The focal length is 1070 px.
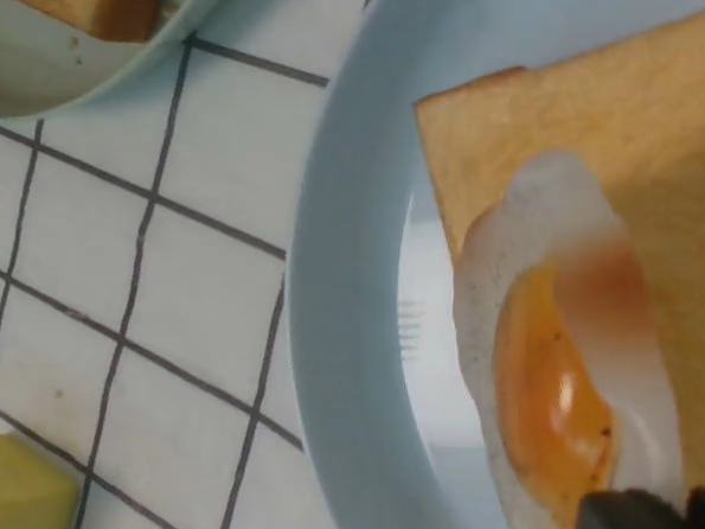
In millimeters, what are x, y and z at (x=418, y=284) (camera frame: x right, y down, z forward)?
(14, 4, 233)

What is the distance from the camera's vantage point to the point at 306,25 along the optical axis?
0.25 metres

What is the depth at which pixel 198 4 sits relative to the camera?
0.812 feet

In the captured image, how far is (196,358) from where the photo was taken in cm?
27.4

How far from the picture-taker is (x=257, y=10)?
257mm

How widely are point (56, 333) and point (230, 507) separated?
7.7 centimetres

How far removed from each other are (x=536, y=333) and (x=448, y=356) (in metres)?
0.10

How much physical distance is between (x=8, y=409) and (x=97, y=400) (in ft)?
0.13

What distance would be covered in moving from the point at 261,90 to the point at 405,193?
0.164 ft

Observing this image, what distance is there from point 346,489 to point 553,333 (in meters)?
0.11

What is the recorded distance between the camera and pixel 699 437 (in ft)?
0.58

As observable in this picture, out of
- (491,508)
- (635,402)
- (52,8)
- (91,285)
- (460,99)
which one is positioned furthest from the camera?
(91,285)

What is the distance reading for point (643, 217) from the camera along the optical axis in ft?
0.59

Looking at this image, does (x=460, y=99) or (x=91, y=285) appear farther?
(x=91, y=285)

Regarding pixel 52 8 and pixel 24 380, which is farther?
pixel 24 380

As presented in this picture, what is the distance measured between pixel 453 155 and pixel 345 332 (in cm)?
5.4

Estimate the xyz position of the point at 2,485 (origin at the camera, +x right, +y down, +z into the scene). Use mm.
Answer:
(-97, 61, 289)

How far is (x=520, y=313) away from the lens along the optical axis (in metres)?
0.14

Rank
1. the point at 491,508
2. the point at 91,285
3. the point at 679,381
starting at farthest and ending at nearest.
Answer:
the point at 91,285, the point at 491,508, the point at 679,381

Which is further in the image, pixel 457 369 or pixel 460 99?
pixel 457 369

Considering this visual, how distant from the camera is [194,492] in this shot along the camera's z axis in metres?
0.28

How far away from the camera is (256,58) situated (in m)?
0.26

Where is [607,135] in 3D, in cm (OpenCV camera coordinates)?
(4.2, -2.1, 18.4)
